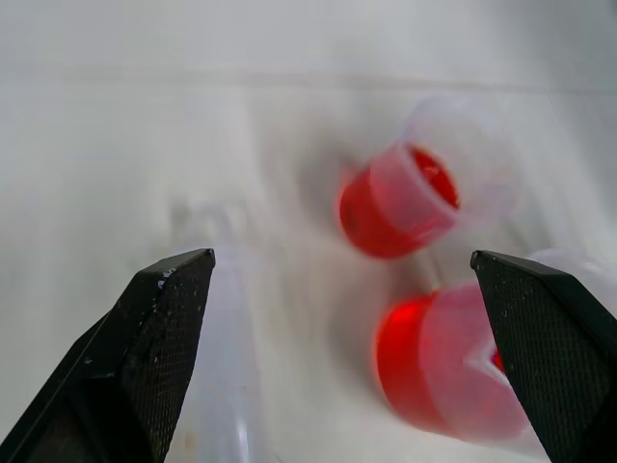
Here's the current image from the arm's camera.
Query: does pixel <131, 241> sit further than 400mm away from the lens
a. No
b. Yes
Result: a. No
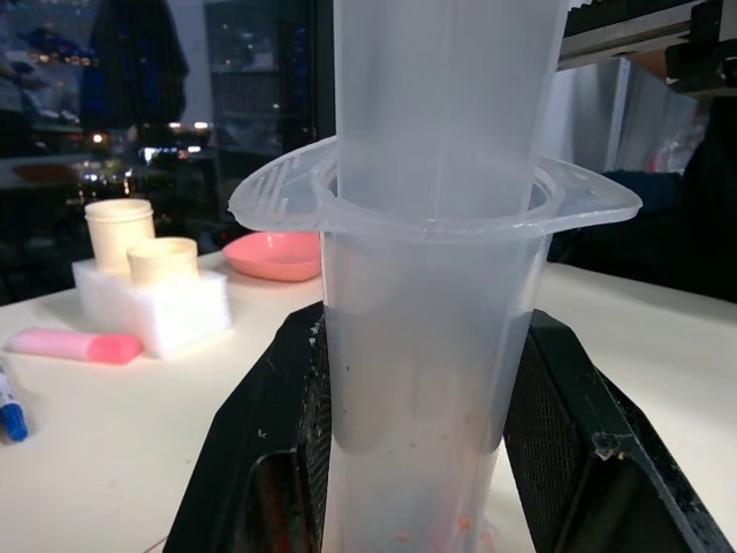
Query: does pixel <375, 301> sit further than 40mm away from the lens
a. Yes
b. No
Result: a. Yes
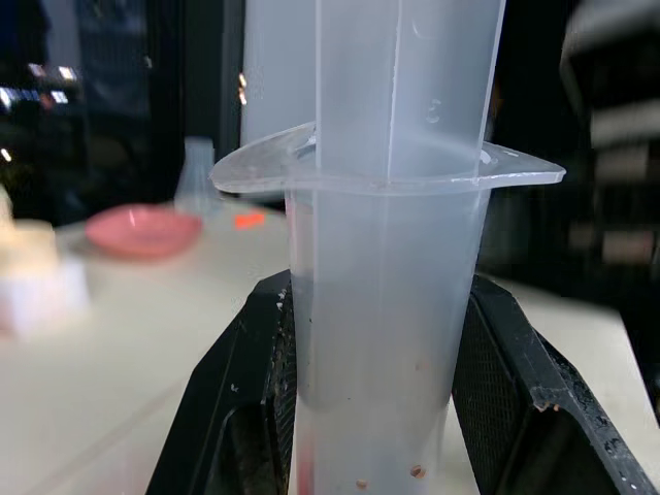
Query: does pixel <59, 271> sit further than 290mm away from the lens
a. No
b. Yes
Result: b. Yes
